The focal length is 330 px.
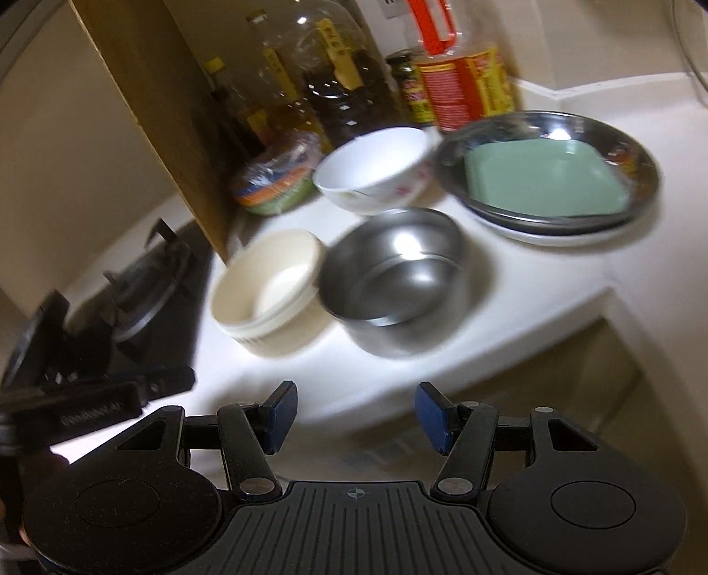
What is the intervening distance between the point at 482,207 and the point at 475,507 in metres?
0.221

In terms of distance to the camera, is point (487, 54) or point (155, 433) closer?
point (155, 433)

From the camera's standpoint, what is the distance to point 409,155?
34.3 cm

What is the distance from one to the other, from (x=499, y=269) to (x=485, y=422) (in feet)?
0.630

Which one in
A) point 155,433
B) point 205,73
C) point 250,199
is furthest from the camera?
point 205,73

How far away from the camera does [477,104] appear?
33.9 centimetres

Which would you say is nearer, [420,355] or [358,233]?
[420,355]

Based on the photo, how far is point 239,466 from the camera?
0.198 feet

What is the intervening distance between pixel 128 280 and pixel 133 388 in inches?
16.47

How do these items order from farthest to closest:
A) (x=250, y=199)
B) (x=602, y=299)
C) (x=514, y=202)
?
(x=250, y=199), (x=514, y=202), (x=602, y=299)

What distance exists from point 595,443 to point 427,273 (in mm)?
221

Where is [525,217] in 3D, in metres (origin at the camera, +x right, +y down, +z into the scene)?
(0.119, -0.050, 0.209)

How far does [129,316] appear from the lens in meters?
0.449

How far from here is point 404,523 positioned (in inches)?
1.78

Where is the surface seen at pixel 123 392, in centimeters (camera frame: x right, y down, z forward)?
(-12.6, 5.6, 14.6)

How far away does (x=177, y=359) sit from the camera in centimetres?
33.9

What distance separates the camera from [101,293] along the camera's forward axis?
2.070 ft

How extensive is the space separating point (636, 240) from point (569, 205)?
0.223 feet

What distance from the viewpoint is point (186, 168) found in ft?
1.226

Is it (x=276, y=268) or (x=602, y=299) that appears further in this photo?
(x=276, y=268)

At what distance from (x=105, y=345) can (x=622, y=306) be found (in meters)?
0.678

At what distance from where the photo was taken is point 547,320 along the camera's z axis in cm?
20.4

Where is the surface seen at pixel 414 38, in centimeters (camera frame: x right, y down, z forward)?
(7.3, -30.5, 32.5)
